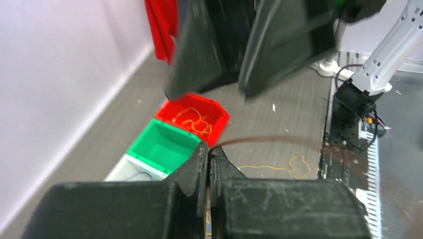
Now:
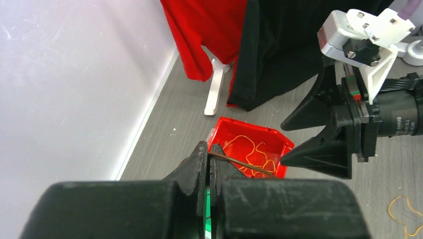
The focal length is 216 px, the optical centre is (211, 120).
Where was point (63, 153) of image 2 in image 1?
[39, 95]
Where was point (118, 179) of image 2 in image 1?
[82, 135]
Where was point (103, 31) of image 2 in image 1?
[94, 10]
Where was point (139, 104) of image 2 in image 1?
[112, 79]
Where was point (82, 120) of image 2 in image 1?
[61, 74]
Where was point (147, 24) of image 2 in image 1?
[131, 17]
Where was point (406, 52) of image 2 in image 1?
[318, 65]
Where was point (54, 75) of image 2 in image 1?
[47, 30]
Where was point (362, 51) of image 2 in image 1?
moved
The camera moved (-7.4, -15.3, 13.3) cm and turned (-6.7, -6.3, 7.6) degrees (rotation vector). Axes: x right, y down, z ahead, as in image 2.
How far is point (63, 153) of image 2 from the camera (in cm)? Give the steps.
Match in image 1: (39, 95)
Lens distortion: small
Corrected for the turn = (39, 95) rotated by (6.7, 6.3, -7.6) degrees = (70, 92)
Disparity in y = 92 − 153 = -61 px
Pixels from centre = 92 − 120 = -28 px
Depth = (focal length × move down − pixels from centre × move ahead) / disparity = (216 × (-15.3) − (-28) × 13.3) / (-61) = (-3304.8 − (-372.4)) / (-61) = -2932.4 / (-61) = 48.1 cm
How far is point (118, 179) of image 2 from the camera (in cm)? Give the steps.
Match in image 1: (82, 135)
Lens distortion: small
Corrected for the turn = (82, 135) rotated by (6.7, 6.3, -7.6) degrees = (114, 124)
Disparity in y = 124 − 179 = -55 px
Pixels from centre = 124 − 120 = 4 px
Depth = (focal length × move down − pixels from centre × move ahead) / disparity = (216 × (-15.3) − 4 × 13.3) / (-55) = (-3304.8 − 53.2) / (-55) = -3358 / (-55) = 61.1 cm
